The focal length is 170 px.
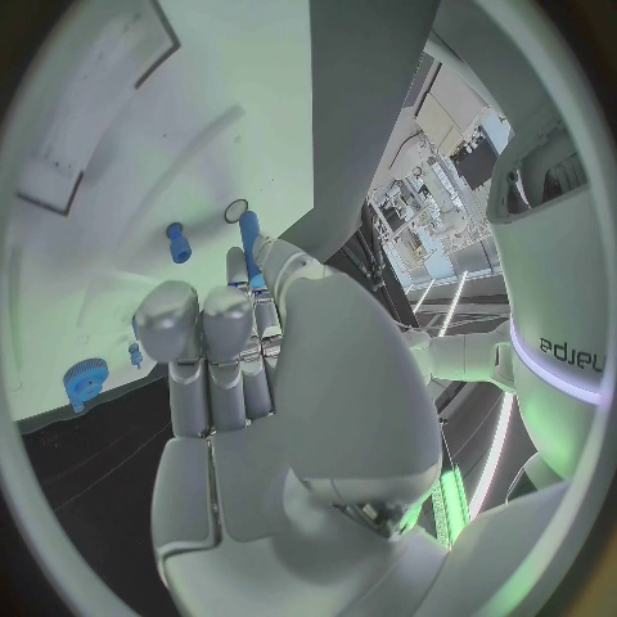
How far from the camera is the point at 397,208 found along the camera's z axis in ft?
9.35

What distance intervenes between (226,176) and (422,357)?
1.544ft

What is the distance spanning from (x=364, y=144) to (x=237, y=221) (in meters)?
0.18

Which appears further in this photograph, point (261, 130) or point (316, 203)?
point (316, 203)

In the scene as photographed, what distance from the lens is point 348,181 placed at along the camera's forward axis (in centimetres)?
24.3

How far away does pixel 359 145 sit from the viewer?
0.578ft

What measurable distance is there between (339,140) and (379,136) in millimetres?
88

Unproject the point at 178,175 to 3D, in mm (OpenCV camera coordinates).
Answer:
(-71, -61, 73)

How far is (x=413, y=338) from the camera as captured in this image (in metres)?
0.38

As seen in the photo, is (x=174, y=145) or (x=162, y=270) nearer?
(x=174, y=145)

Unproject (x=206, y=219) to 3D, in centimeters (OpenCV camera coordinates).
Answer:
(-7.5, -5.5, 11.7)

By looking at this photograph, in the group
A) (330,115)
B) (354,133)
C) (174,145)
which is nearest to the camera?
(174,145)

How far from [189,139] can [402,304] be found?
4.985ft

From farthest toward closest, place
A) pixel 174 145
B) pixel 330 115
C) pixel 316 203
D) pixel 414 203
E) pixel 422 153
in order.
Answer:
pixel 414 203 → pixel 422 153 → pixel 316 203 → pixel 330 115 → pixel 174 145

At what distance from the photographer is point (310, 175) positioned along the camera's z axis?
0.556 feet

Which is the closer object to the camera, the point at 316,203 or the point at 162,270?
the point at 162,270

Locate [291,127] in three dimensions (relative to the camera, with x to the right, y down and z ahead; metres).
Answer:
(-0.008, -0.108, 0.103)

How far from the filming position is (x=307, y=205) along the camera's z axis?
8.69 inches

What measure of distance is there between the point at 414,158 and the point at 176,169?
101.85 inches

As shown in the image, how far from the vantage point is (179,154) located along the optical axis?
0.213ft

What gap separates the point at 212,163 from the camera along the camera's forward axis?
8.5 centimetres

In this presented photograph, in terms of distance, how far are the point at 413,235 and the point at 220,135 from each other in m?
3.78

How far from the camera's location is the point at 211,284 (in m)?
0.20
